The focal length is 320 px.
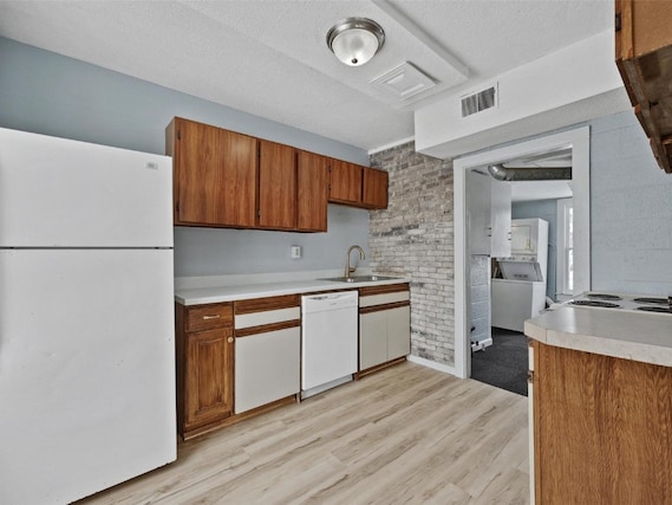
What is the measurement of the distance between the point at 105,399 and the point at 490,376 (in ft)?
10.4

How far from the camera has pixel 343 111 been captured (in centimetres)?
298

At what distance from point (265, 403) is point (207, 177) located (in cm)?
177

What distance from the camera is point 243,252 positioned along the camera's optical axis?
9.98 ft

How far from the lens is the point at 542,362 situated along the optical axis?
1.16m

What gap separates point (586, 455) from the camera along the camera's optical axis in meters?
1.07

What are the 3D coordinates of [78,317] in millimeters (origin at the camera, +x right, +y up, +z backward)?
(-1249, -316, -1586)

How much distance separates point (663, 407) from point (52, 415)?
2.38 metres

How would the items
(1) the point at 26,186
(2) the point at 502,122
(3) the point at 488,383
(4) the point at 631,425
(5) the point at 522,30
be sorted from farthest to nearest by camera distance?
(3) the point at 488,383 > (2) the point at 502,122 > (5) the point at 522,30 > (1) the point at 26,186 > (4) the point at 631,425

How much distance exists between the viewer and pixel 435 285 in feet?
11.2

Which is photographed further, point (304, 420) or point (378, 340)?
point (378, 340)

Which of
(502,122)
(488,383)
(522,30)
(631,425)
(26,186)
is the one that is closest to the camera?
(631,425)

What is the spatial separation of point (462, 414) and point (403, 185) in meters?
2.38

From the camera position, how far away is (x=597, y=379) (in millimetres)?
1042

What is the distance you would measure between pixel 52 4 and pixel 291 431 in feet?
9.49

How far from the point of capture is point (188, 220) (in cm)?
236

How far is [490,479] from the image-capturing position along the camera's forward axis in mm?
1765

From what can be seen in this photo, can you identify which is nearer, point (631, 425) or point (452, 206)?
point (631, 425)

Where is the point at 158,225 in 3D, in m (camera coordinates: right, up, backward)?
(-0.98, 0.15, -1.81)

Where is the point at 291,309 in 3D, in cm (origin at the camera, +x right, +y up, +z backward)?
(-36, -46, -263)

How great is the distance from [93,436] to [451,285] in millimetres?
2939

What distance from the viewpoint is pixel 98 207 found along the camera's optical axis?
1635 mm

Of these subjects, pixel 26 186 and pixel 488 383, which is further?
pixel 488 383
